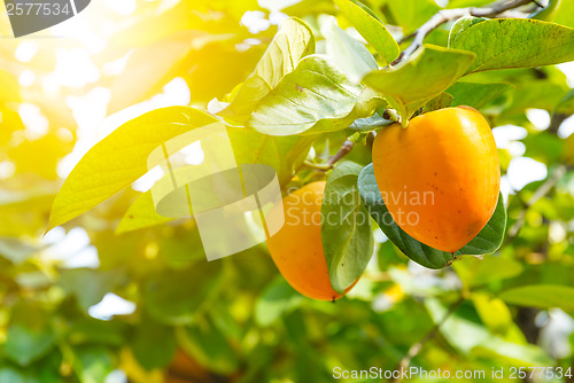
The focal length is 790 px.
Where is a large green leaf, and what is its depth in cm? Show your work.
Pixel: (121, 159)
Endpoints: (48, 225), (193, 108)
Size in pixels = √((193 - 48)² + (225 - 108)²) = 186 px
Real size ≈ 9.7 cm
Distance from the camera = focal length × real size / size in pixels = 790 × 9.7 / 186 = 41.2 cm
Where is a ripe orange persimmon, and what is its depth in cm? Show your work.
Pixel: (439, 176)
Endpoints: (433, 111), (448, 251)
Size in pixels = √((448 - 433)² + (251 - 111)²) = 141 px
Real size ≈ 7.1 cm
Distance from the camera = focal length × real size / size in pixels = 790 × 7.1 / 141 = 39.8 cm
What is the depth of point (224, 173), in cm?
48.2
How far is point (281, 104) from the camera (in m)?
0.389
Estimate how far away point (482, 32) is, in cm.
39.8
